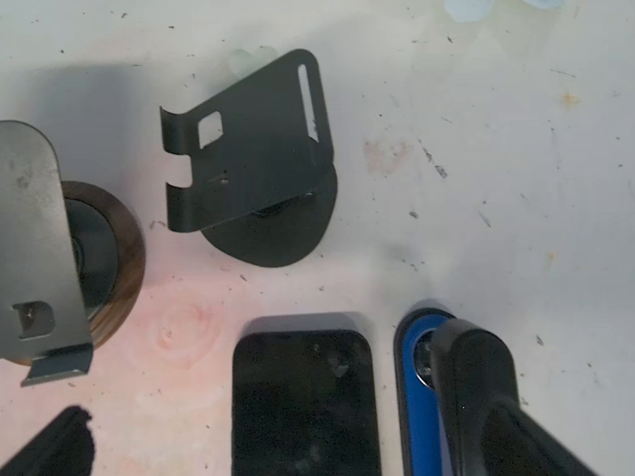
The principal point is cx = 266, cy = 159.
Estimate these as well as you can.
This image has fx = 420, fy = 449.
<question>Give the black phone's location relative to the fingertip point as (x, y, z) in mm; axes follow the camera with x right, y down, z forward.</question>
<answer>[11, 61, 113]</answer>
